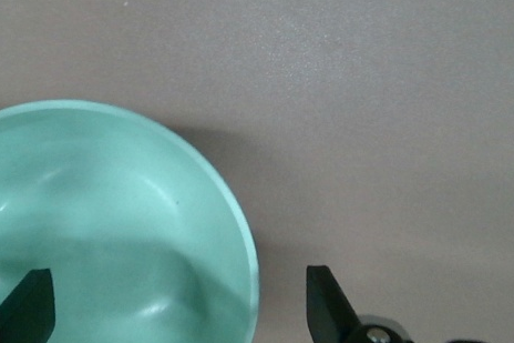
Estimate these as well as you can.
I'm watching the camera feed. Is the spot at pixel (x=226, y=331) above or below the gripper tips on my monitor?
below
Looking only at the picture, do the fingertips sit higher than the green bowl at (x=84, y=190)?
nope
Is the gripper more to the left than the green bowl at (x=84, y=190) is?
nope
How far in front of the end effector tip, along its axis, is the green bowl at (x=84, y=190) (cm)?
2.6 cm
